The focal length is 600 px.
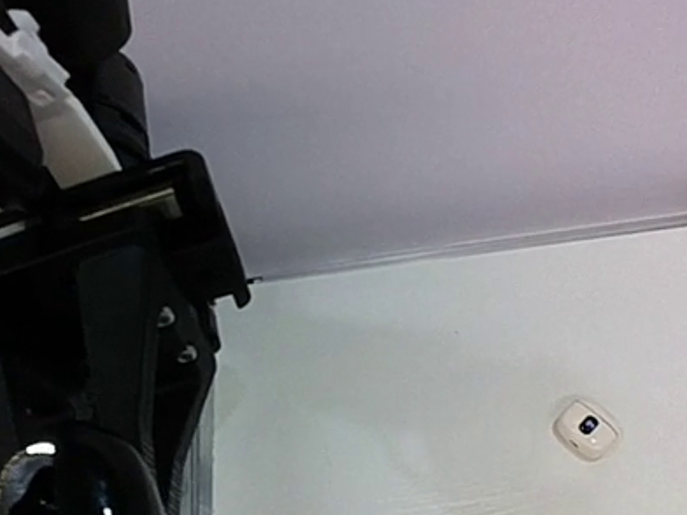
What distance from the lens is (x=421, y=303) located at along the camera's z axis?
60.5cm

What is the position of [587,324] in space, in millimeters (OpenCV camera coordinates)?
(249, 66, 571)

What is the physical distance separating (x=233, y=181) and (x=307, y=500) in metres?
0.34

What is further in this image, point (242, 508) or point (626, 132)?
point (626, 132)

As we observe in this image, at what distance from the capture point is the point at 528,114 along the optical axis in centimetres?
62.1

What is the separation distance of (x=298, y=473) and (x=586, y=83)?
49.4 cm

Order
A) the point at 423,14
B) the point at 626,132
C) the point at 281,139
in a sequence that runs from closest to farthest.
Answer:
the point at 423,14 → the point at 281,139 → the point at 626,132

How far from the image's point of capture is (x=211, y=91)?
0.55 metres

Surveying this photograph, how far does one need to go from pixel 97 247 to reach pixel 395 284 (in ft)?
1.64

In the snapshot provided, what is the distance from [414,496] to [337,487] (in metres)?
0.06

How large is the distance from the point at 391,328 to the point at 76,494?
1.646 ft

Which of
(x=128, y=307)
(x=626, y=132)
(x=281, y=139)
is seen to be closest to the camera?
(x=128, y=307)

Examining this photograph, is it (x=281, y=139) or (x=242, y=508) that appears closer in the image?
(x=242, y=508)

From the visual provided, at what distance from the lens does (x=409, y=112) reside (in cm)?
60.2

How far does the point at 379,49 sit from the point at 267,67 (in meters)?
0.11

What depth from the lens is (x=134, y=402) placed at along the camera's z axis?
0.13 m

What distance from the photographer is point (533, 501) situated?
442mm

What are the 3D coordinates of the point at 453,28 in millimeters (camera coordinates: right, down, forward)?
(109, -220, 544)

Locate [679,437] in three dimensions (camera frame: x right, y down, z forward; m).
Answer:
(0.308, 0.156, 0.469)

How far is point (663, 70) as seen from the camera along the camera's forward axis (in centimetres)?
60.0

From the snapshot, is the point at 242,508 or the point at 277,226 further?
the point at 277,226

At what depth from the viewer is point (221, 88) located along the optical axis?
55.2cm

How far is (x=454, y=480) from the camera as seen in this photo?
1.515 feet
